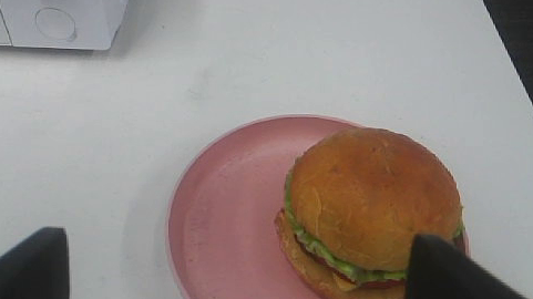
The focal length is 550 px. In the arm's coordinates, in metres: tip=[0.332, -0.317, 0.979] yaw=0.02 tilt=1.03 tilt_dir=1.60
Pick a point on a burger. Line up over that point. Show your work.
Burger: pixel (373, 214)
Going straight down, the gripper lands: below the image
Offset right in the image ≈ 0.076 m
Offset up in the image ≈ 0.101 m
Image right, in the arm's axes = (cos(yaw), sin(yaw)) = (cos(0.02), sin(0.02)) = (1.000, 0.020)
Image up, in the arm's axes = (-sin(yaw), cos(yaw)) = (-0.020, 1.000)
Move = offset right × image right + offset up × image up = 0.076 × (1.000, 0.020) + 0.101 × (-0.020, 1.000) = (0.074, 0.103) m
New position = tip + move = (0.332, -0.317) + (0.074, 0.103) = (0.406, -0.214) m
Length of the move = √(0.074² + 0.103²) = 0.127 m
Lined up before the move (within 0.02 m)? 0.127 ≥ 0.02, so no
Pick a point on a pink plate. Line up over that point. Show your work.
Pink plate: pixel (223, 247)
Going straight down, the gripper lands: below the image
Offset right in the image ≈ -0.009 m
Offset up in the image ≈ 0.123 m
Image right, in the arm's axes = (cos(yaw), sin(yaw)) = (cos(0.02), sin(0.02)) = (1.000, 0.020)
Image up, in the arm's axes = (-sin(yaw), cos(yaw)) = (-0.020, 1.000)
Move = offset right × image right + offset up × image up = -0.009 × (1.000, 0.020) + 0.123 × (-0.020, 1.000) = (-0.011, 0.123) m
New position = tip + move = (0.332, -0.317) + (-0.011, 0.123) = (0.321, -0.194) m
Length of the move = √((-0.011)² + 0.123²) = 0.123 m
Lined up before the move (within 0.02 m)? 0.123 ≥ 0.02, so no
